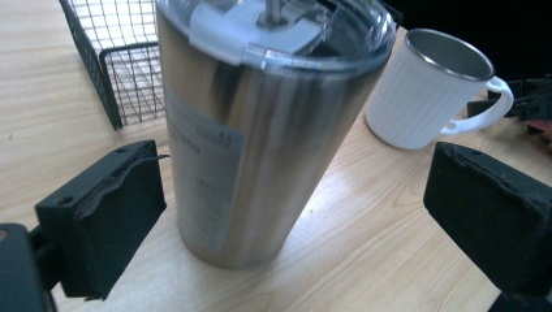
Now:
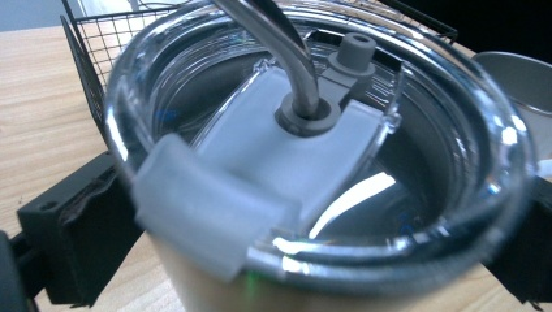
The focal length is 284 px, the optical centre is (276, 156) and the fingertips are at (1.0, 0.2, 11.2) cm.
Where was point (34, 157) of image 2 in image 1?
[18, 102]
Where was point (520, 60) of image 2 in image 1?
[444, 37]
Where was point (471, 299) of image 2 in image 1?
[397, 219]
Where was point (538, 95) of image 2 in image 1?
[454, 64]
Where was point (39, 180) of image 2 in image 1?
[27, 121]
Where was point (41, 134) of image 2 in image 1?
[23, 82]
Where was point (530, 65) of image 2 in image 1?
[451, 42]
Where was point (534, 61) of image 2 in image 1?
[451, 38]
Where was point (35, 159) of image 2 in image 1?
[20, 104]
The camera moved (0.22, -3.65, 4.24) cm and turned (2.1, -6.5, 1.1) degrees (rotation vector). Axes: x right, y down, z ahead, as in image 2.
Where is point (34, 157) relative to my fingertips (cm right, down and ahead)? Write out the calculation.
In image 1: (18, 102)
Lens distortion: small
Without the rotation = (18, 102) rotated by (-2.1, 6.5, -1.1) degrees = (72, 121)
Disparity in x = 72 - 34 = 38 px
Pixels from centre = 72 - 276 = -204 px
Depth = (focal length * move right - pixels from centre * move ahead) / disparity = (284 * 0.22 - (-204) * 4.24) / 38 = (62.48 - (-864.96)) / 38 = 927.44 / 38 = 24.4 cm
Right of the camera: about -21.0 cm
Down from the camera: about 0.1 cm
Offset = (right, down, depth) - fingertips = (-21.0, 0.1, 24.4) - (1.0, 0.2, 11.2) = (-22.0, -0.1, 13.2) cm
Between the fingers? no
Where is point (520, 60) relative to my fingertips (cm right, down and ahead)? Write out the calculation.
In image 1: (444, 37)
Lens distortion: small
Without the rotation = (444, 37) rotated by (-2.1, 6.5, -1.1) degrees = (485, 37)
Disparity in x = 485 - 520 = -35 px
Pixels from centre = 485 - 276 = 209 px
Depth = (focal length * move right - pixels from centre * move ahead) / disparity = (284 * 0.22 - 209 * 4.24) / (-35) = (62.48 - 886.16) / (-35) = -823.68 / (-35) = 23.5 cm
Right of the camera: about 20.4 cm
Down from the camera: about -8.0 cm
Offset = (right, down, depth) - fingertips = (20.4, -8.0, 23.5) - (1.0, 0.2, 11.2) = (19.4, -8.2, 12.3) cm
Between the fingers? no
